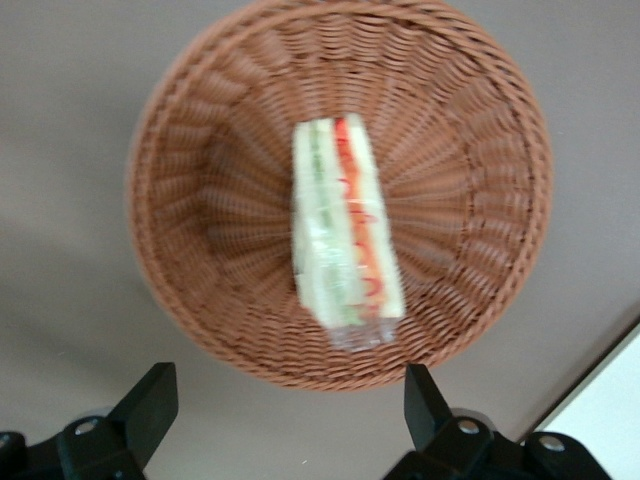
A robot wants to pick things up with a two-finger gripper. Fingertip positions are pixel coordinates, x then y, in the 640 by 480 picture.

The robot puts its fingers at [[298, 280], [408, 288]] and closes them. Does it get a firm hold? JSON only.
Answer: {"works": true}

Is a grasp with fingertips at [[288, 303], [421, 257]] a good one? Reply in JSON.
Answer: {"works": true}

